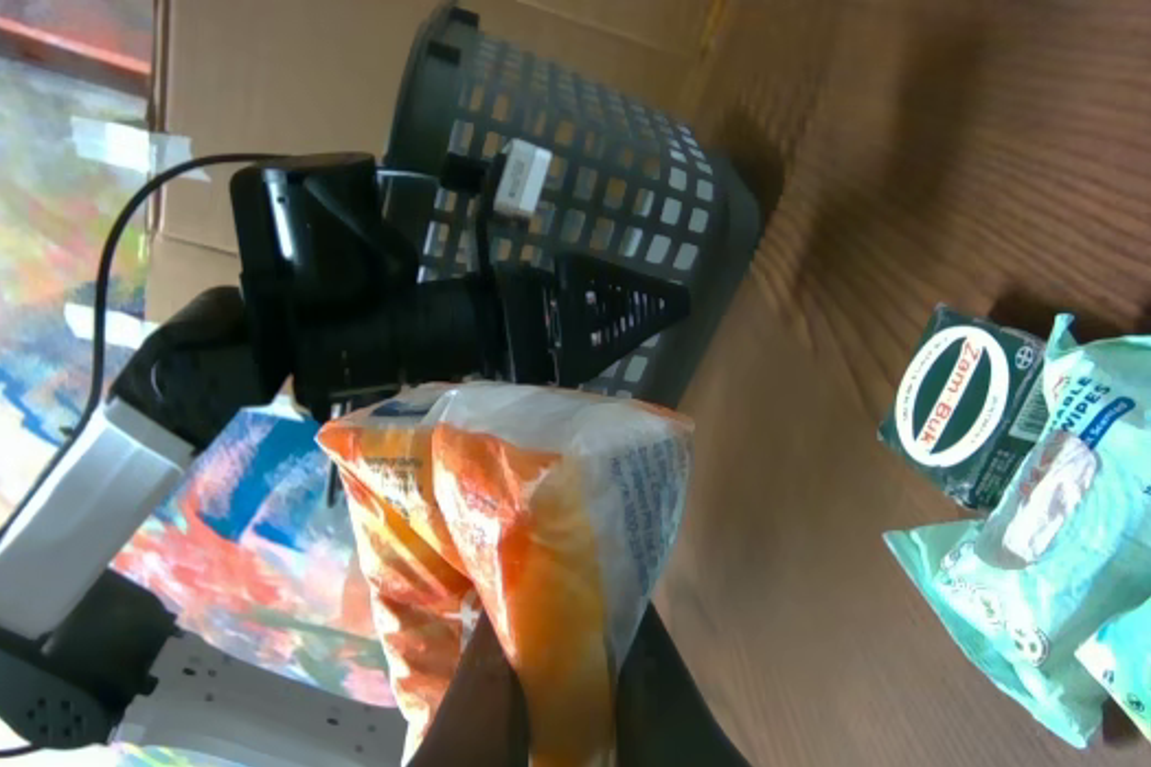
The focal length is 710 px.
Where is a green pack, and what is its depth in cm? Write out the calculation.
Pixel: (965, 419)
Edge pixels: (934, 482), (1007, 330)
Size in pixels = √((1007 − 934)² + (482 − 330)²) = 169 px
Actual size ≈ 6.1 cm
Distance from the camera = focal length × actual size / size in pixels = 710 × 6.1 / 169 = 25.6 cm
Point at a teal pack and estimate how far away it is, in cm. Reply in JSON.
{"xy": [1108, 516], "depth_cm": 19.2}
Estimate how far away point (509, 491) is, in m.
0.078
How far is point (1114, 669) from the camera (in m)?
0.181
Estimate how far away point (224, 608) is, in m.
1.218
